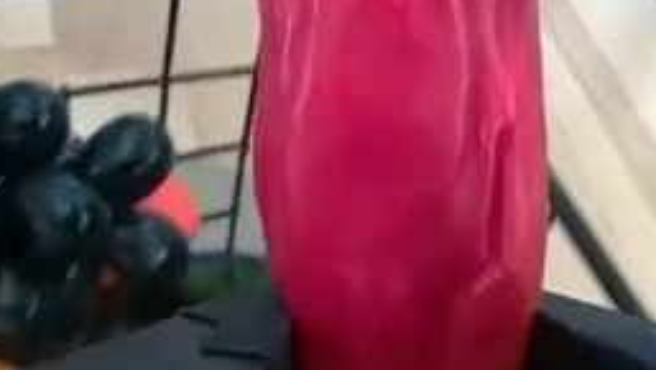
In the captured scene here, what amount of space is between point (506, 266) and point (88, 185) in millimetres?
105

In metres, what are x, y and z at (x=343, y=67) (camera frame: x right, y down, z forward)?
(0.001, -0.011, 0.077)

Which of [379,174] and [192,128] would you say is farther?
[192,128]

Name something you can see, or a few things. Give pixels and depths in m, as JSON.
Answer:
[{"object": "red pepper", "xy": [409, 144], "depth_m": 0.077}]

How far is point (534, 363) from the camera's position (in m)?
0.09

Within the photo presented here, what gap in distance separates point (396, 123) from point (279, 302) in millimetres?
23

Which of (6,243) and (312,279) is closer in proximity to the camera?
(312,279)

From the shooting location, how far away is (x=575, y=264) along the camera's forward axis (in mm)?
334

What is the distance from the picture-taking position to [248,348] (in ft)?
0.23

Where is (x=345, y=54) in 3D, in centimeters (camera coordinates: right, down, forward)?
(0.2, -1.2, 7.7)

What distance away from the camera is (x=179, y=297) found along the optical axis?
186 millimetres

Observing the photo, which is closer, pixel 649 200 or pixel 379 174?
pixel 379 174

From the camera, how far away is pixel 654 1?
47.6cm

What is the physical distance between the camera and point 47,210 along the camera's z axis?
0.512 feet

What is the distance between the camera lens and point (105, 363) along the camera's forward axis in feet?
0.21

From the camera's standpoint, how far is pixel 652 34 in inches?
17.91

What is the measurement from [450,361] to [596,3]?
41.5 cm

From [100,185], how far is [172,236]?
0.02m
